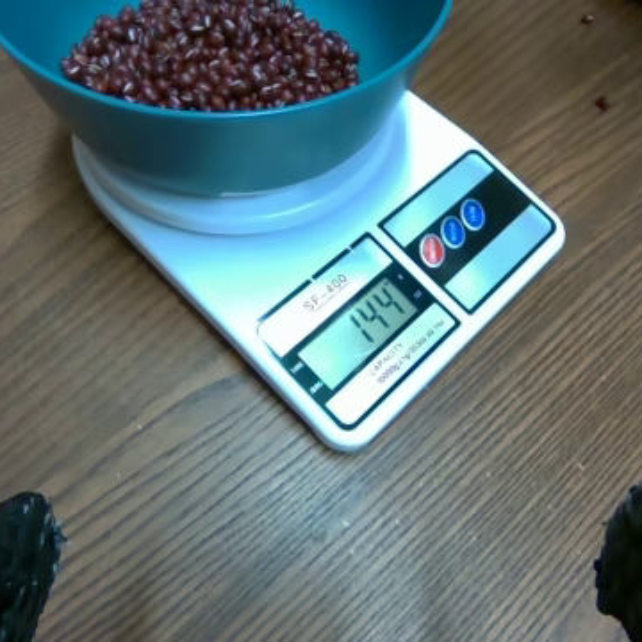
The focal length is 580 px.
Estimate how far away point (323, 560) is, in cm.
20.9
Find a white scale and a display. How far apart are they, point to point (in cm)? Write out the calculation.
White scale: at (352, 270), depth ≈ 24.1 cm
Display: at (377, 314), depth ≈ 23.6 cm
Gap across the image ≈ 2.1 cm
Depth gap = 24.1 − 23.6 = 0.5 cm
Distance = √(gap across the image² + depth gap²) = √(2.1² + 0.5²) = 2.2 cm
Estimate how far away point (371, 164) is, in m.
0.250
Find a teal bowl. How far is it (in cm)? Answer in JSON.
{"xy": [241, 152], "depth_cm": 18.4}
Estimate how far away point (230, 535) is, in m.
0.211
